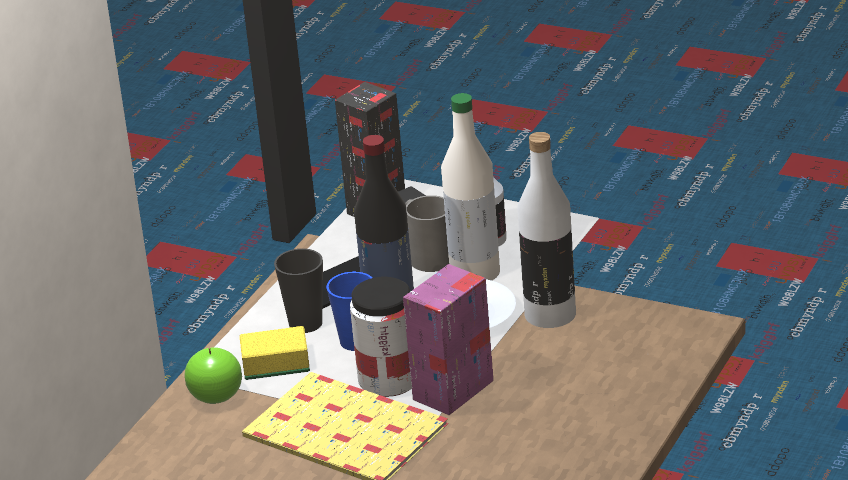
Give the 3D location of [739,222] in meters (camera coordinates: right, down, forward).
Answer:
(0.650, -0.036, 5.666)

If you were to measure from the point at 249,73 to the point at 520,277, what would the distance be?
2.344 m

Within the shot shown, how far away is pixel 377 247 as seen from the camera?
3.966 m

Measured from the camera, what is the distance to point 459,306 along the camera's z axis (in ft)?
12.428

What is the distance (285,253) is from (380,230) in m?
0.169

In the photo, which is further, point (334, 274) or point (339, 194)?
point (339, 194)

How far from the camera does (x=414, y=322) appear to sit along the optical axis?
149.71 inches

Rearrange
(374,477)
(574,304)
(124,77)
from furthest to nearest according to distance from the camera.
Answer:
(124,77), (574,304), (374,477)

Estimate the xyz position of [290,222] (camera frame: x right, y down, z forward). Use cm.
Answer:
(-27.7, -3.6, 571.0)

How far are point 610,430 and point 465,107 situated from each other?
533 mm

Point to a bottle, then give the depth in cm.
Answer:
(546,242), 393.6 cm

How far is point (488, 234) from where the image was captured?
160.95 inches

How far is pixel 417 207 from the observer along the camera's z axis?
417.7 centimetres

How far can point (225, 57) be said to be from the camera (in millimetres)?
6445

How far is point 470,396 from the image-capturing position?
12.718ft

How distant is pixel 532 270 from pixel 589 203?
1.818 meters

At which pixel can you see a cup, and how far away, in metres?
[301, 287], 3.999 metres

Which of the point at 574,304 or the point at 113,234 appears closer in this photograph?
the point at 574,304

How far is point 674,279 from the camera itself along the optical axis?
5505 millimetres
